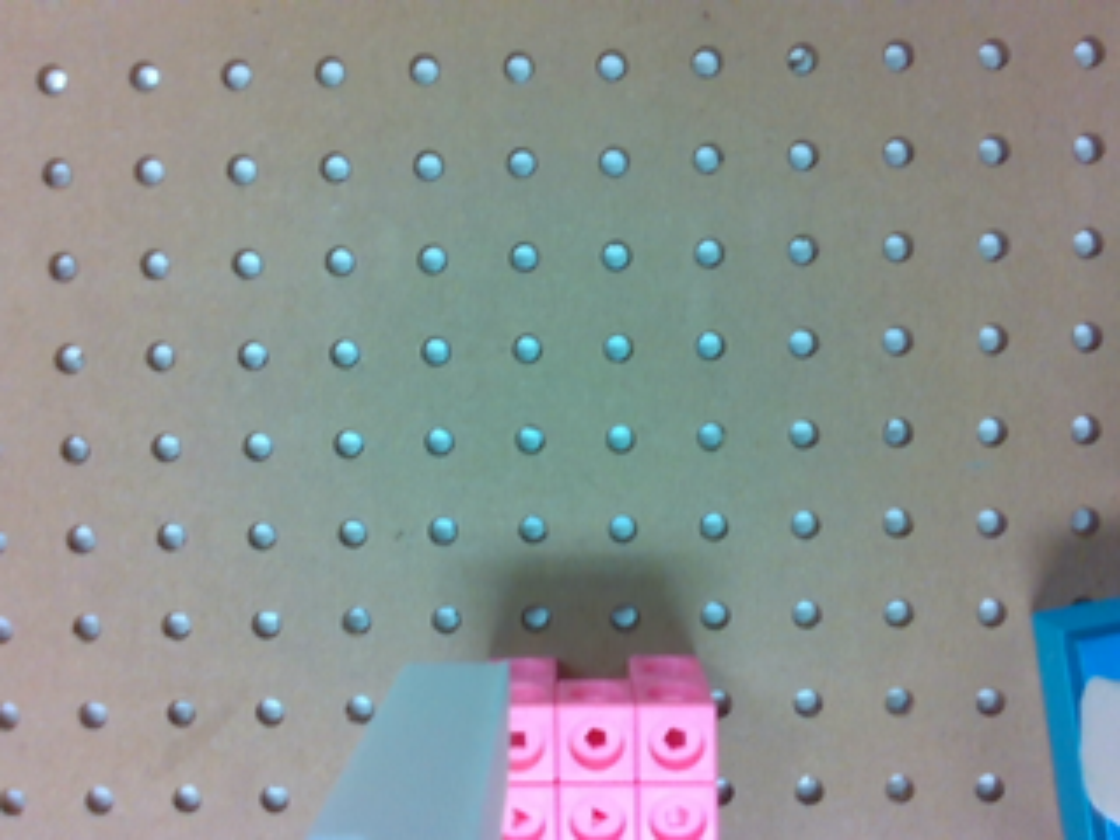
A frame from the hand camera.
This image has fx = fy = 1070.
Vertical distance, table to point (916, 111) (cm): 0.0
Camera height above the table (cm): 29.6
